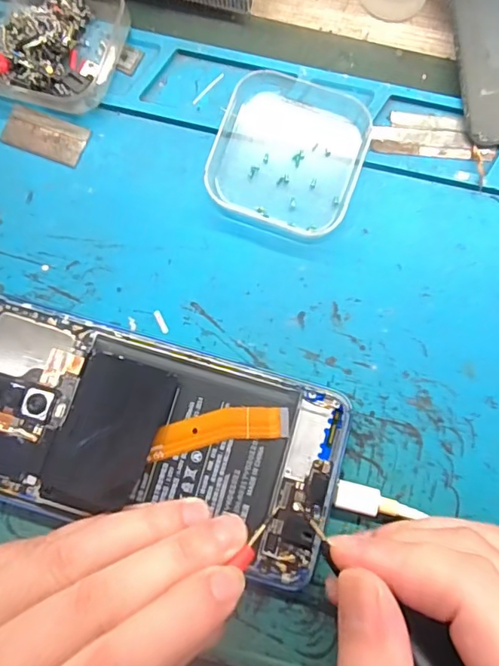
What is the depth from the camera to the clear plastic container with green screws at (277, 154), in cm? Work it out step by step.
Opposite edges: (313, 82), (262, 224)
Physical size across the view: about 6.8 cm
Size in pixels = sqrt((313 - 262)^2 + (224 - 82)^2) = 151 px
Focal length: about 500 px
Depth = focal length * physical size / size in pixels = 500 * 6.8 / 151 = 22.5 cm
